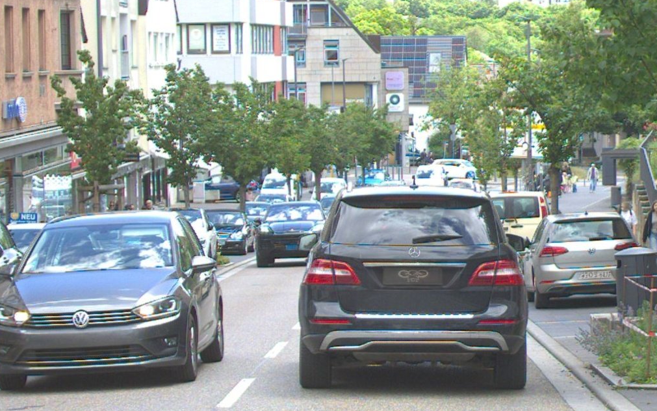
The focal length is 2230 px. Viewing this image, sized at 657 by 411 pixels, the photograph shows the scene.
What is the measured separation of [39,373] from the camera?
66.3ft

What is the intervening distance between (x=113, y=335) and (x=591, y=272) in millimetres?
15150

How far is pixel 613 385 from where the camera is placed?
62.6ft

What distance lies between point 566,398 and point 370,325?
1.87 m

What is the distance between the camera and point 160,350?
19649 mm

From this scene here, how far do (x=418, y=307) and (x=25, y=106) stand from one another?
35300mm

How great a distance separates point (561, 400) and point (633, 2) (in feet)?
11.7

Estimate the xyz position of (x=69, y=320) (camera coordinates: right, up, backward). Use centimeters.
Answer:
(-227, -100, -1962)

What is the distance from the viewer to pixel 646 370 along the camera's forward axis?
1935 centimetres

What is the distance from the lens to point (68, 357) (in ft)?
64.2

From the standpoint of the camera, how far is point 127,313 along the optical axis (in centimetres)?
1960

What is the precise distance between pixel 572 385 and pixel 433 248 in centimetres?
235

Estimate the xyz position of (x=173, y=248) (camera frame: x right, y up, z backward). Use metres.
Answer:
(-1.52, -0.41, -21.84)

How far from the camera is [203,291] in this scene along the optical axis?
66.9 feet

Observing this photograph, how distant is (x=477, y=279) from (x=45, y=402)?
3693 mm

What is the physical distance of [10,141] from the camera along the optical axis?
4882cm

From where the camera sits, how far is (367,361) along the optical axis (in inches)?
729

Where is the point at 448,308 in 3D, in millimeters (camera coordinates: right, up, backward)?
(948, -812, -17677)
